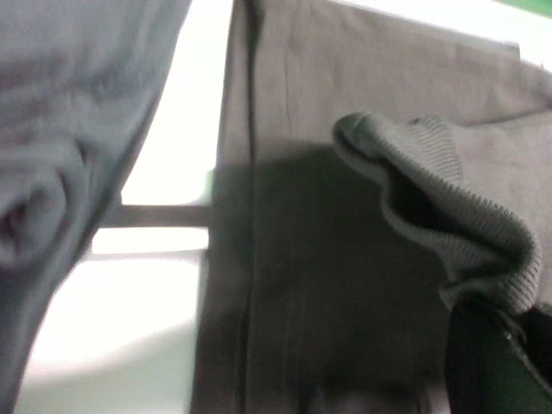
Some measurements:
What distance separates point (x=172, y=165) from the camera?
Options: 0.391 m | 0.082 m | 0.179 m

0.179 m

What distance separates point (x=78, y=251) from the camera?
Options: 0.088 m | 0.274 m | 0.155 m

0.155 m

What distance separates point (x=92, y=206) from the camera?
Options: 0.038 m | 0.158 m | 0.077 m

0.158 m

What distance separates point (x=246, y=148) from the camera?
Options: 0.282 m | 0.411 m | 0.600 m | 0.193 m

0.193 m

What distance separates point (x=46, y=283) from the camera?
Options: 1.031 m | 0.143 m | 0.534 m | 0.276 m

0.143 m

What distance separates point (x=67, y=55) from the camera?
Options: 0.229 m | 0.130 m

0.130 m

